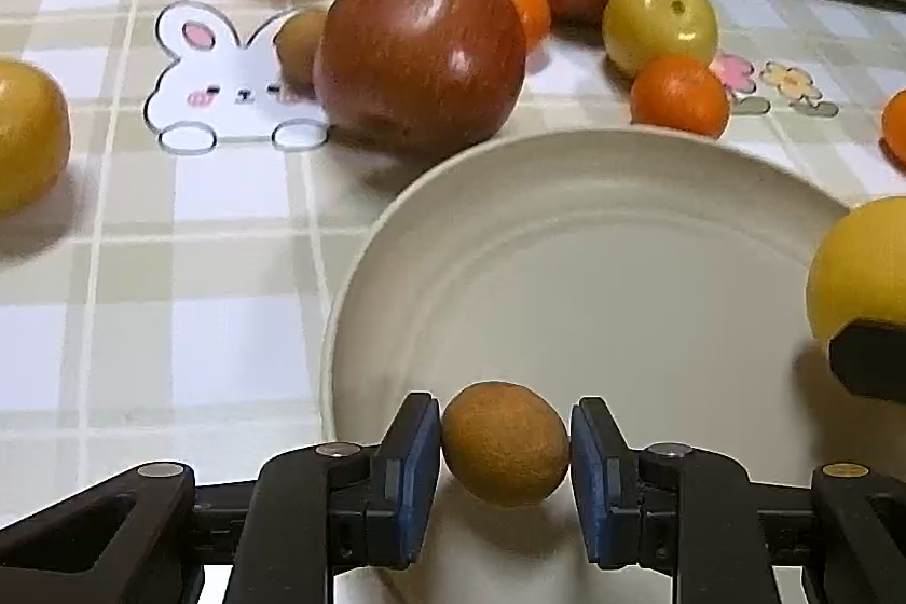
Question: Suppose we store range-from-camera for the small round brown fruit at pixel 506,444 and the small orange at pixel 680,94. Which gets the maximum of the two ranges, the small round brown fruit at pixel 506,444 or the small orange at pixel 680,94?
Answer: the small orange

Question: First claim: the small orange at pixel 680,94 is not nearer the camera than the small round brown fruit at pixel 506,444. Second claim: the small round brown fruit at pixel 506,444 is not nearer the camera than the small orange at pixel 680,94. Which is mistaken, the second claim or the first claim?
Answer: the second claim

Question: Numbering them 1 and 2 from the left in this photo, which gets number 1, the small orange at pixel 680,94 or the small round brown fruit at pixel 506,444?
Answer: the small round brown fruit

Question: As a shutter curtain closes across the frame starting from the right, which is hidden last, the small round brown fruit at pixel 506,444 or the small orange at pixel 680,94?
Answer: the small round brown fruit

